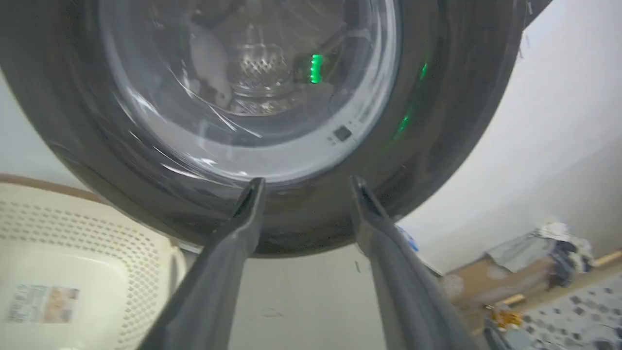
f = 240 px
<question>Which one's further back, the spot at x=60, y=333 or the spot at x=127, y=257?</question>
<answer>the spot at x=127, y=257</answer>
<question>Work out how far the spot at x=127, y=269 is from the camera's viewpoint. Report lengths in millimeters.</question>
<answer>440 millimeters</answer>
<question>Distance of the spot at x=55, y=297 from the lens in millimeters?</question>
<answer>356 millimeters</answer>
